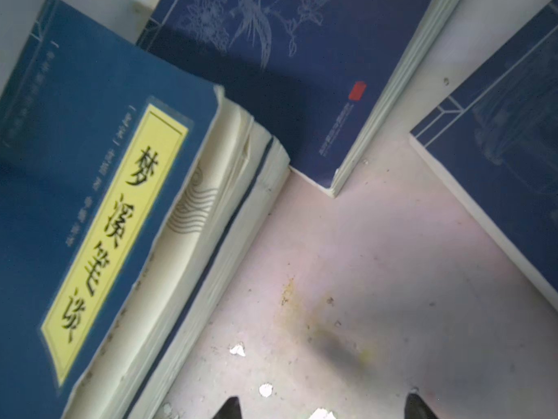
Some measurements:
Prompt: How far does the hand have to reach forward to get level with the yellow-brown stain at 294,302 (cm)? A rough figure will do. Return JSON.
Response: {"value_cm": 5}

